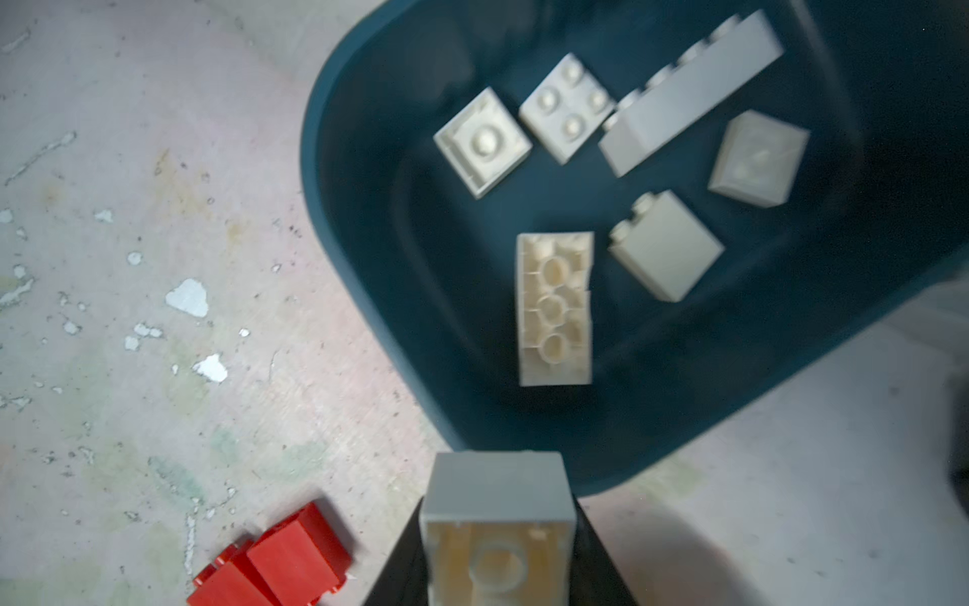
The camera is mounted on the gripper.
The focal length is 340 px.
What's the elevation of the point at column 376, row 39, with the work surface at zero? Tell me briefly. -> It's 2.5 in up.
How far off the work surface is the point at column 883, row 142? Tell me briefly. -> It's 0.7 in up.
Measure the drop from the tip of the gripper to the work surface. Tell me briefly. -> The tips are 3.5 in up.
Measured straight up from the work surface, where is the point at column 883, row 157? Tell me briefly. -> It's 0.7 in up.
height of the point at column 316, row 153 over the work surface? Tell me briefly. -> It's 2.6 in up.
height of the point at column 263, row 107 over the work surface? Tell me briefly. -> It's 0.0 in up.
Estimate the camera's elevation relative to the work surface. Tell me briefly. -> The camera is at 7.0 in.
